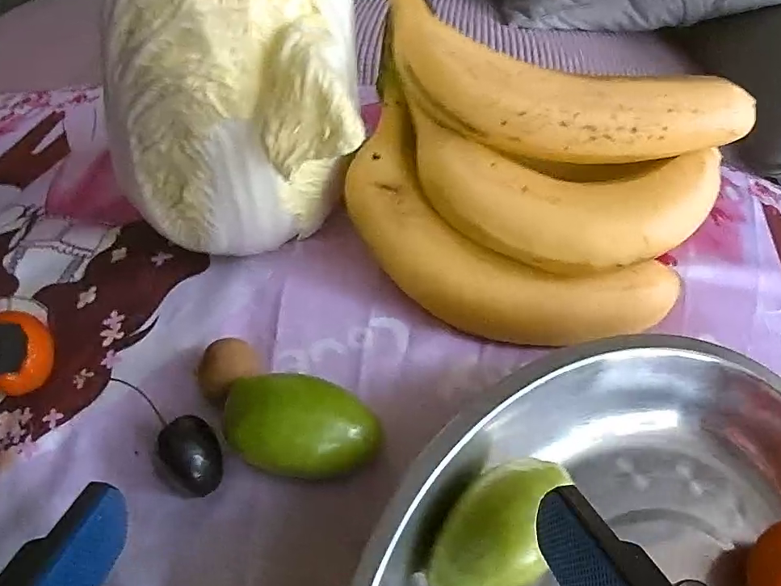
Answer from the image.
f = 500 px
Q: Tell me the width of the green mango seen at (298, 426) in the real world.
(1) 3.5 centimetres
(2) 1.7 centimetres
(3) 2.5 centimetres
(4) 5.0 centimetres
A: 1
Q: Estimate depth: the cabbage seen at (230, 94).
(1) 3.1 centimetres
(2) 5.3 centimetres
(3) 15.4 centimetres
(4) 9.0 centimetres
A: 3
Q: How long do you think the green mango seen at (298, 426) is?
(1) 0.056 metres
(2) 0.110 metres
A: 1
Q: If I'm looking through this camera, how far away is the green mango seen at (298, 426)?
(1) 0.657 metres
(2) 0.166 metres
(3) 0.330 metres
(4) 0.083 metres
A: 2
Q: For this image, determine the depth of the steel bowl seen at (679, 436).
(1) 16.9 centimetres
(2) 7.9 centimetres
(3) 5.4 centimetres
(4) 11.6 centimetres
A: 1
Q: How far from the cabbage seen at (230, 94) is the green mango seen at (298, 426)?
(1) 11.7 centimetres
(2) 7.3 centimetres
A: 1
